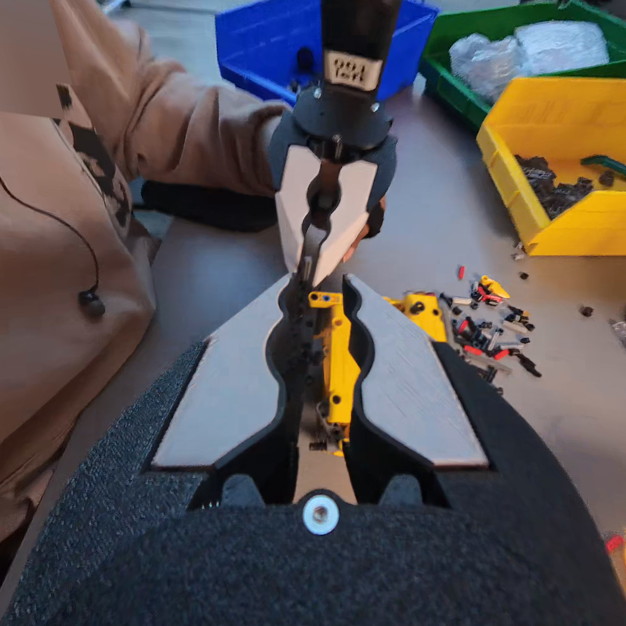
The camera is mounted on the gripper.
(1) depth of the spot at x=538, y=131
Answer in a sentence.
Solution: Measured from the camera, the spot at x=538, y=131 is 42.5cm away.
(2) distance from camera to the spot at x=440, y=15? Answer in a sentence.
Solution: The z-distance from the camera to the spot at x=440, y=15 is 47.9cm.
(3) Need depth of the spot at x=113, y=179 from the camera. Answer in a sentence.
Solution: From the viewpoint of this photo, the spot at x=113, y=179 is 32.7cm away.
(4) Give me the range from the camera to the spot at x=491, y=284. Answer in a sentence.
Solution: From where the picture was taken, the spot at x=491, y=284 is about 33.6cm away.
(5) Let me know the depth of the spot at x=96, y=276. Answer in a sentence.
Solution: The depth of the spot at x=96, y=276 is 26.7cm.
